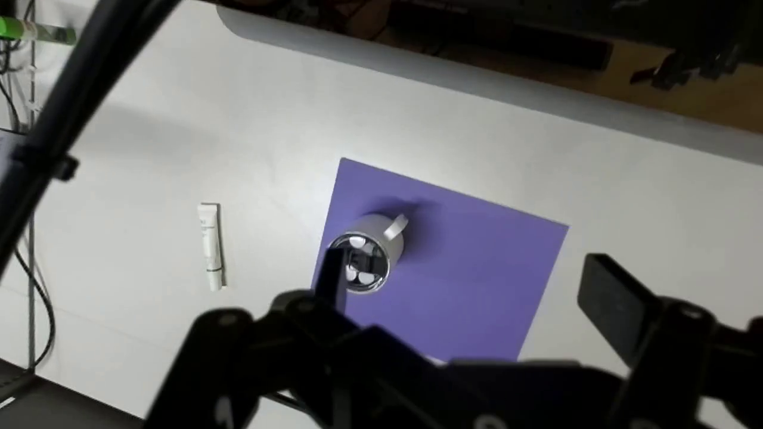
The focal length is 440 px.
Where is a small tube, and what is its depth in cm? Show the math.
Location: (207, 209)
Edge pixels: (208, 204), (213, 291)
Size in pixels = sqrt((213 - 208)**2 + (291 - 204)**2) = 87 px
True size ~ 14.2 cm
Depth = focal length * true size / size in pixels = 440 * 14.2 / 87 = 71.8 cm
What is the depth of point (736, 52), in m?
0.412
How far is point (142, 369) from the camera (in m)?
0.824
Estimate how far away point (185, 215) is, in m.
0.714
